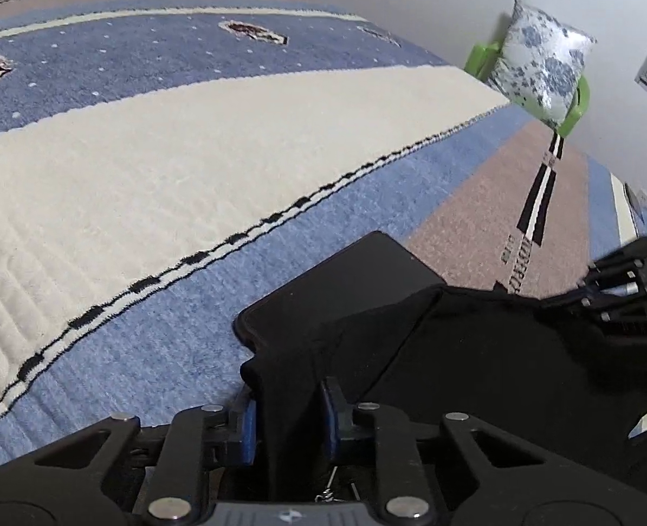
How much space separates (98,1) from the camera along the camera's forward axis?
0.647m

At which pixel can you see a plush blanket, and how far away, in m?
(164, 159), 0.306 m

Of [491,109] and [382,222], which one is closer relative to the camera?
[382,222]

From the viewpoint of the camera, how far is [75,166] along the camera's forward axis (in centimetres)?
26.3

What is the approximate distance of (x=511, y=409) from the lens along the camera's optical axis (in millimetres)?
229

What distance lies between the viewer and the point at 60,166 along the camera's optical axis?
0.845 feet

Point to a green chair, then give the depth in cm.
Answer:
[578, 102], 145.8 cm

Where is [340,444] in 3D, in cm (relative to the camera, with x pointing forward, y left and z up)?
(9.7, -0.5, -4.6)

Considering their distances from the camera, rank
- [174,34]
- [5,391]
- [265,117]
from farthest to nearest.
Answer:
[174,34] > [265,117] > [5,391]

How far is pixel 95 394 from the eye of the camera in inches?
6.25

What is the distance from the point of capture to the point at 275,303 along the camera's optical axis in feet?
0.778

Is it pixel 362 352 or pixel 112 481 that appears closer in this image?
pixel 112 481

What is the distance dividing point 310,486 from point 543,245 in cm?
44.1

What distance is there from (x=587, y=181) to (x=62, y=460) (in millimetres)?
1085

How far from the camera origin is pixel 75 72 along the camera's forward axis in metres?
0.379

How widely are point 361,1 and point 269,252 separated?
7.137 feet

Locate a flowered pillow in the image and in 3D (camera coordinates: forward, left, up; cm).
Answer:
(539,64), at (142.2, -94.2, 86.5)

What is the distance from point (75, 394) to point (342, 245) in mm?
209

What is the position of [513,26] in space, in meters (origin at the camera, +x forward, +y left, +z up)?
(1.465, -0.871, 1.072)

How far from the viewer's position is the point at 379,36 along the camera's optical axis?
44.02 inches
